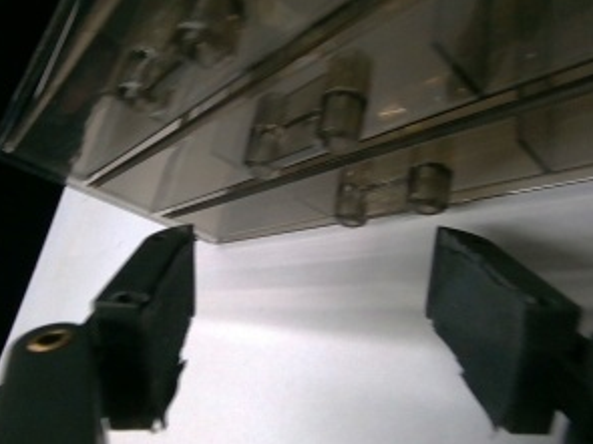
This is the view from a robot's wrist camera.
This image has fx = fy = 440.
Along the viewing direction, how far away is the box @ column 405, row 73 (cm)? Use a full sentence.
The distance between the lens and the box @ column 405, row 73 is 8 centimeters.
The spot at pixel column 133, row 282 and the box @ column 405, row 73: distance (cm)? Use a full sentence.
In the real scene, the spot at pixel column 133, row 282 and the box @ column 405, row 73 are separated by 6 centimeters, point to point.
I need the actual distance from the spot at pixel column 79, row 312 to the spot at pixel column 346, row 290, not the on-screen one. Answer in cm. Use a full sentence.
The spot at pixel column 79, row 312 and the spot at pixel column 346, row 290 sit about 29 centimeters from each other.
